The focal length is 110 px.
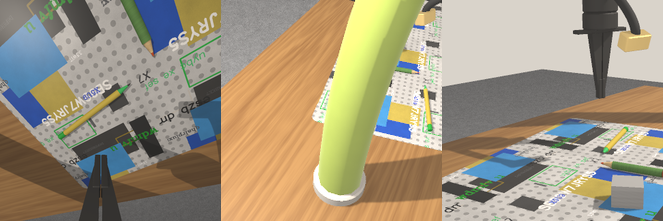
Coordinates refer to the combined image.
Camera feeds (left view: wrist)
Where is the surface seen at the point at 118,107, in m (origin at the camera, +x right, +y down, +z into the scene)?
(0.010, -0.004, 0.177)

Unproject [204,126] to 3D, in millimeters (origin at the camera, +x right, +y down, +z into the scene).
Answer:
(150, 26, 197)

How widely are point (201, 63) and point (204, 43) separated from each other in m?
0.023

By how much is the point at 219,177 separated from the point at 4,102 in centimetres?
41.4

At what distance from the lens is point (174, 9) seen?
137mm

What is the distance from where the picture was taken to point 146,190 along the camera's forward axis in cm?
25.1

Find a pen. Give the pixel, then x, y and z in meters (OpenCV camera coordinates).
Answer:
(93, 112), at (-0.027, 0.003, 0.167)

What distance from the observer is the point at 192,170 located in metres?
0.233

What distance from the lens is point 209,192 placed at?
57.00 inches

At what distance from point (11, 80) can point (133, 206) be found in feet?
6.393

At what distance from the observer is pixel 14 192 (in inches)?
9.56

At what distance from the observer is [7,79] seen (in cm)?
15.1

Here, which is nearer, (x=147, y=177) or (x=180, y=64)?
(x=180, y=64)

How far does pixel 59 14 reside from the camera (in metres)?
0.129

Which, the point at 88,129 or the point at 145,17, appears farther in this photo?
the point at 88,129

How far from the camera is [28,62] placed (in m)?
0.145

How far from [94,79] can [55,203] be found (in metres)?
0.309

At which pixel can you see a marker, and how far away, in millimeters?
(138, 24), 130 millimeters

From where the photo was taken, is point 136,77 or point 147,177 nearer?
point 136,77
